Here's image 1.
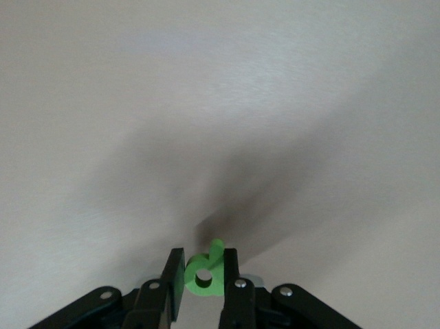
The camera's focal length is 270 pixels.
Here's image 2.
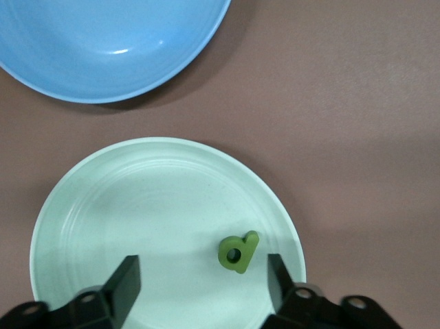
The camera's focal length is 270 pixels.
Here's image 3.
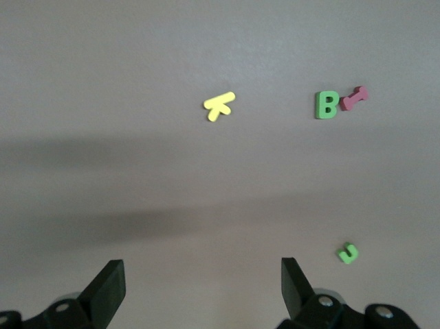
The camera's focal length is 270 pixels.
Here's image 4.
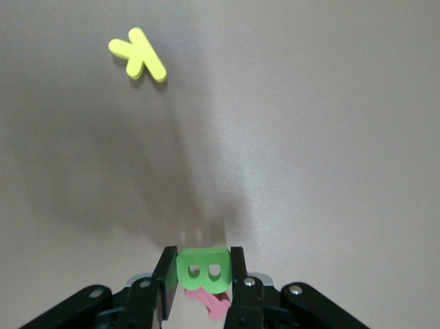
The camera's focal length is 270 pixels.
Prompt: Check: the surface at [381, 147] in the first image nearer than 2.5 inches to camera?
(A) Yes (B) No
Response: B

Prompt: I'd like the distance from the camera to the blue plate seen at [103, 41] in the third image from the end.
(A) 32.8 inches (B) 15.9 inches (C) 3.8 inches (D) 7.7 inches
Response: D

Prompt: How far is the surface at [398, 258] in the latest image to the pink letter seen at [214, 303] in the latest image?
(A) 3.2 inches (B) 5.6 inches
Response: B

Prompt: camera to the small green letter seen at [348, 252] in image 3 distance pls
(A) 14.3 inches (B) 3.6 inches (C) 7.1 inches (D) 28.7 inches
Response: A

